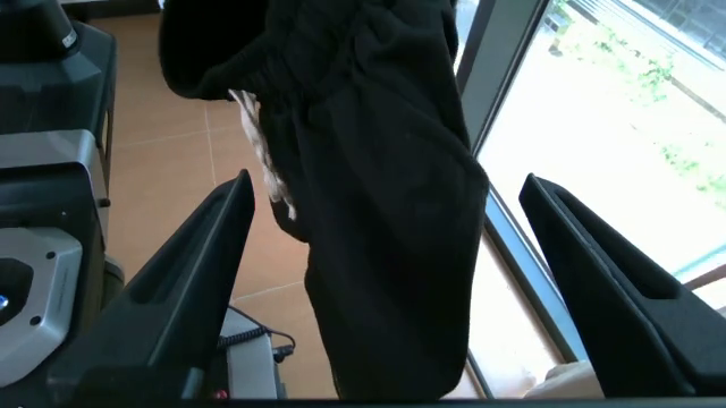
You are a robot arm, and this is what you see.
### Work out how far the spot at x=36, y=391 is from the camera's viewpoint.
Its depth is about 27.7 cm.

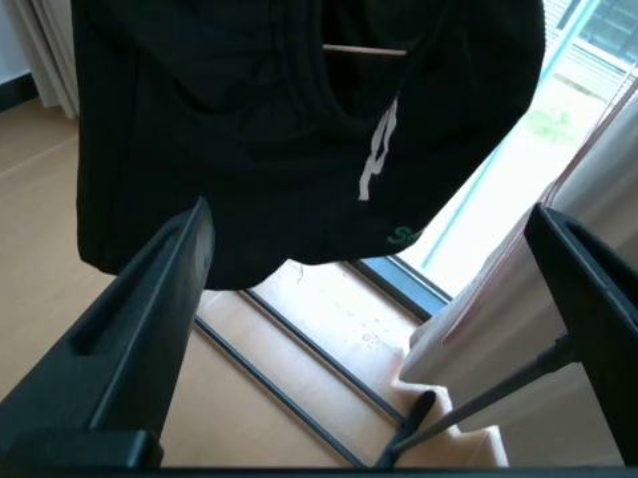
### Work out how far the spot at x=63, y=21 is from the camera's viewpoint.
Its depth is about 117.7 cm.

